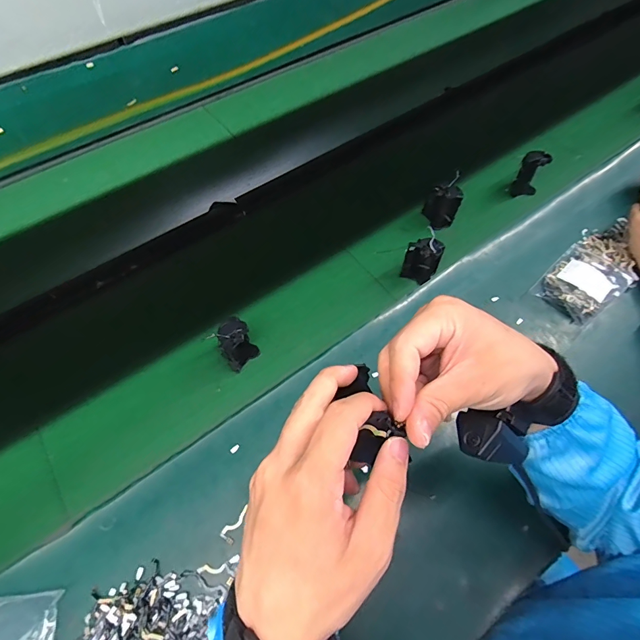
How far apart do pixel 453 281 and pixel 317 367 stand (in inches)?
9.59

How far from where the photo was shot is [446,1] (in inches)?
43.14

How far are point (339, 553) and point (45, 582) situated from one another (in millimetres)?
391

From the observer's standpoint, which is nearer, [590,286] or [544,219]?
[590,286]

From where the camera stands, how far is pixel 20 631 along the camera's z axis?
0.375 metres

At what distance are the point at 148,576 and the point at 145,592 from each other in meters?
0.014

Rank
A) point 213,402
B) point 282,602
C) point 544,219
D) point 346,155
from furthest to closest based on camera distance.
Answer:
1. point 346,155
2. point 544,219
3. point 213,402
4. point 282,602

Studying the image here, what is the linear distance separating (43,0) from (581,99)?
139.8 cm

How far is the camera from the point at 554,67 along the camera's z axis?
3.228 feet

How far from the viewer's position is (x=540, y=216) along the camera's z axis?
0.629 metres

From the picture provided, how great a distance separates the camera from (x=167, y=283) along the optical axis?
2.138 ft

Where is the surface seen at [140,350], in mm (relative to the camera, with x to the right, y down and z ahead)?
(-287, 49, 611)

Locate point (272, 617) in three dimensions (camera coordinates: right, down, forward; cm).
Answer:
(-2.4, 15.3, 19.6)

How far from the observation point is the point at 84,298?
1.910ft

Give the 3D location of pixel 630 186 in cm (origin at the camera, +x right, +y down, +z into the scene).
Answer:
(54.5, -23.5, 67.0)

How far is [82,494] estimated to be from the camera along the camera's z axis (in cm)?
44.8

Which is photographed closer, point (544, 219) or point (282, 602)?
point (282, 602)

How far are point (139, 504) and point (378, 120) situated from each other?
3.458 feet

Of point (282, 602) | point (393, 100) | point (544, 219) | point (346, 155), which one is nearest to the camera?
point (282, 602)

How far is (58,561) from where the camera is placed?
408mm

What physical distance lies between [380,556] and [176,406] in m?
0.373

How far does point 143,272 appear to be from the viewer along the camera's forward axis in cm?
62.9

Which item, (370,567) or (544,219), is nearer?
(370,567)
